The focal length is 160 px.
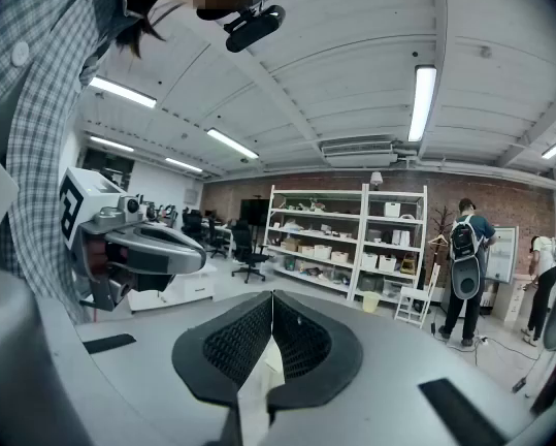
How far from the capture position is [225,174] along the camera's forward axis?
548.1 cm

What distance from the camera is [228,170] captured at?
212.18 inches

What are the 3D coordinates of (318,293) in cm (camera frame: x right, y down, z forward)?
(69.4, 121.9, 253.6)

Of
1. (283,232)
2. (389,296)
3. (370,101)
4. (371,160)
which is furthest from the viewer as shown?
(283,232)

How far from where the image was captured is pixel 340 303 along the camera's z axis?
88.19 inches

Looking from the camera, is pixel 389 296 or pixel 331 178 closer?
pixel 389 296

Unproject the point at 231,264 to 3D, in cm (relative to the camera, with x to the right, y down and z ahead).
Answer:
(-107.6, 98.0, 349.7)

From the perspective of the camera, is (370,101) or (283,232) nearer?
(370,101)

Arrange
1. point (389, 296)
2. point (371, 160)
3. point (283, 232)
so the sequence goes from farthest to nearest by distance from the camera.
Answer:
point (283, 232) → point (371, 160) → point (389, 296)

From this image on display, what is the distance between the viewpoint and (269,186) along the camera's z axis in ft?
14.123

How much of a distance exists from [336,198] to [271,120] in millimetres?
1987

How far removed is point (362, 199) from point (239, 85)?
2.537 metres

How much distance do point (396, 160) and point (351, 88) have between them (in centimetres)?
174.4

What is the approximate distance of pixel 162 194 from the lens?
4810 millimetres

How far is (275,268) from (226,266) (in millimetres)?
1086

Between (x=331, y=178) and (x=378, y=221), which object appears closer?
(x=378, y=221)

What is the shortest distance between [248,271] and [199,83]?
3127 millimetres

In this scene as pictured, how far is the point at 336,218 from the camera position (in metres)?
3.101

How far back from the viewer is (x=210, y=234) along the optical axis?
3.782 m

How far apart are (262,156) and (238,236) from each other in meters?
2.294

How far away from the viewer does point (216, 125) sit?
8.650ft

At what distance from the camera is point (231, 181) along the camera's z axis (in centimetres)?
529.1

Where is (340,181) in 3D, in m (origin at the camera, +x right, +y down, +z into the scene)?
(1.386, -0.912, 3.240)
